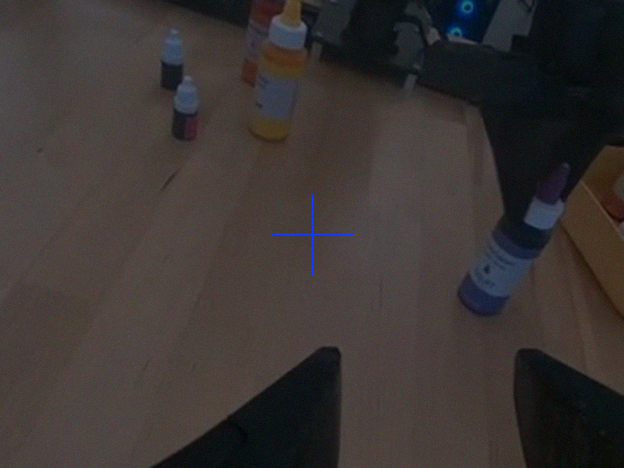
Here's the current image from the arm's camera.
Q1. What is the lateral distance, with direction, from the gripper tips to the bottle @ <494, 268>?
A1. right by 7.0 cm

